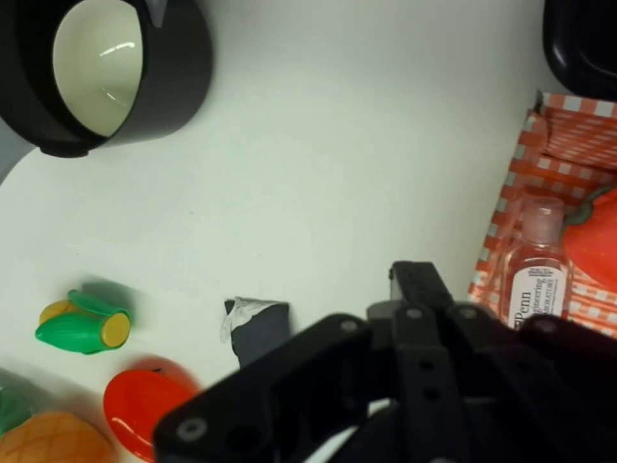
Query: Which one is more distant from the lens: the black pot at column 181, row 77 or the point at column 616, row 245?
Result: The black pot at column 181, row 77.
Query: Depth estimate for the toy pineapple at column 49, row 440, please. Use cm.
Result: 38.2cm.
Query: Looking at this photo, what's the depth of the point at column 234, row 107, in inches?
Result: 12.2in.
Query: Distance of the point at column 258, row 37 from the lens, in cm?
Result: 29.4cm.
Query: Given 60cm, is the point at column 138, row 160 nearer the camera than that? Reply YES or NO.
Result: YES.
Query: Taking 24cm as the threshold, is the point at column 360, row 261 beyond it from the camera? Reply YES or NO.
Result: YES.
